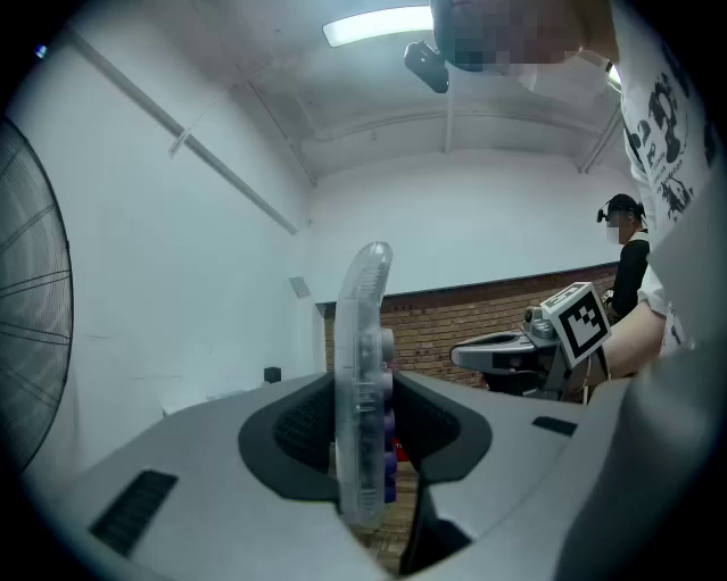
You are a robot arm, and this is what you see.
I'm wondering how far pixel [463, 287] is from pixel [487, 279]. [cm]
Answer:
~24.8cm
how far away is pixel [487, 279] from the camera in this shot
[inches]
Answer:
Maybe 56.6in.
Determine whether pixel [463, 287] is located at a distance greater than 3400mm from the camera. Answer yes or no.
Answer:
no
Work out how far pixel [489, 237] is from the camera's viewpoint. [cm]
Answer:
Maybe 150.5cm.
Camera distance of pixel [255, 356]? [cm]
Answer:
It's roughly 109.5cm from the lens.
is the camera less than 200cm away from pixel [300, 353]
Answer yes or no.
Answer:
yes
